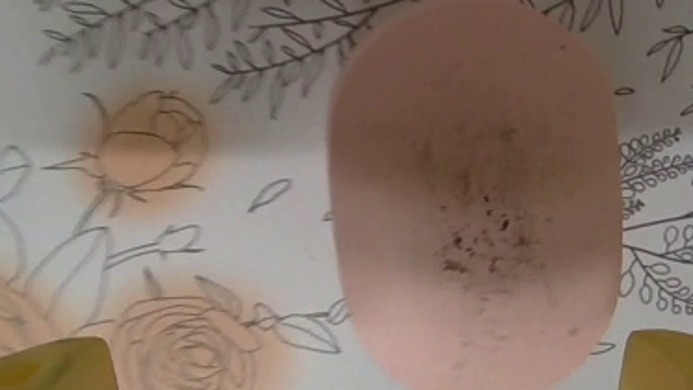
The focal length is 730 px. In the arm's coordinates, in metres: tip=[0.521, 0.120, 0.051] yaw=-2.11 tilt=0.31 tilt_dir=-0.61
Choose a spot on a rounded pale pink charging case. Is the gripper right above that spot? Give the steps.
Rounded pale pink charging case: at (476, 199)
Going straight down, the gripper lands at: (367, 336)
Gap right in the image: about 0.015 m
Gap up in the image: about 0.020 m
Image right, in the arm's axes = (cos(yaw), sin(yaw)) = (cos(-2.11), sin(-2.11)) = (-0.513, -0.858)
Image up, in the arm's axes = (-sin(yaw), cos(yaw)) = (0.858, -0.513)
Move = gap right * image right + gap up * image up = 0.015 * (-0.513, -0.858) + 0.020 * (0.858, -0.513) = (0.009, -0.023) m
Goal = tip + move = (0.521, 0.120) + (0.009, -0.023) = (0.530, 0.097) m
Distance to move = sqrt(0.009^2 + (-0.023)^2) = 0.025 m
Lined up (within 0.02 m)? 0.025 >= 0.02, so no
